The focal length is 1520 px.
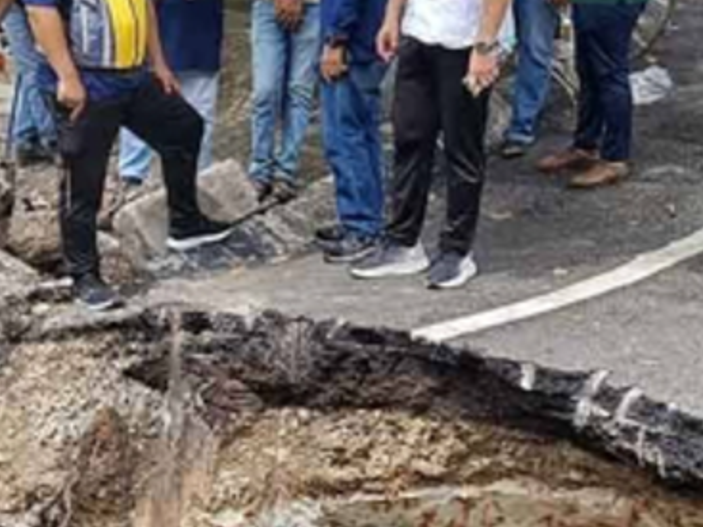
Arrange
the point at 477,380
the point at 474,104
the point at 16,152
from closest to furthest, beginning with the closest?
the point at 477,380
the point at 474,104
the point at 16,152

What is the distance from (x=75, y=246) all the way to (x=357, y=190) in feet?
4.35

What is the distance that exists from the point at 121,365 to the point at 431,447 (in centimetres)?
103

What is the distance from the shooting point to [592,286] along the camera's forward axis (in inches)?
227

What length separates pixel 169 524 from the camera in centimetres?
483

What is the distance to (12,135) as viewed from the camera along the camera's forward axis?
7.51 metres

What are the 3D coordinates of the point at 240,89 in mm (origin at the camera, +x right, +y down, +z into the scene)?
(-680, -1064, 9454)

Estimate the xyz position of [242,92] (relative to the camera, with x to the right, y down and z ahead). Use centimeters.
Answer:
(-66, -103, 937)

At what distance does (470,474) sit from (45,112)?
3551 mm

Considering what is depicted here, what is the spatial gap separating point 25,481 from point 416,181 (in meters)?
2.20

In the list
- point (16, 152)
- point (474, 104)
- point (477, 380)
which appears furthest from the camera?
point (16, 152)

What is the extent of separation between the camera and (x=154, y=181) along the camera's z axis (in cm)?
695

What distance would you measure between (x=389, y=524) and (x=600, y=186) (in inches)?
110

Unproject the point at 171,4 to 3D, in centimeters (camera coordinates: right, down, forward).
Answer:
(-79, -113, 680)

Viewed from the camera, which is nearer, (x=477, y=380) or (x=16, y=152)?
(x=477, y=380)

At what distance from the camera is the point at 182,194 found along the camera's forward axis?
6297mm

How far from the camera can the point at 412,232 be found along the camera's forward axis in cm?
612

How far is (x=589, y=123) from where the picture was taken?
24.1 ft

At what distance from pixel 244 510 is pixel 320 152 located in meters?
3.10

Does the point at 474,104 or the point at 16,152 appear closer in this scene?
the point at 474,104

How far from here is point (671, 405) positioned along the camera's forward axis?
4.51 m

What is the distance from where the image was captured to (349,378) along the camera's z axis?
4901 millimetres
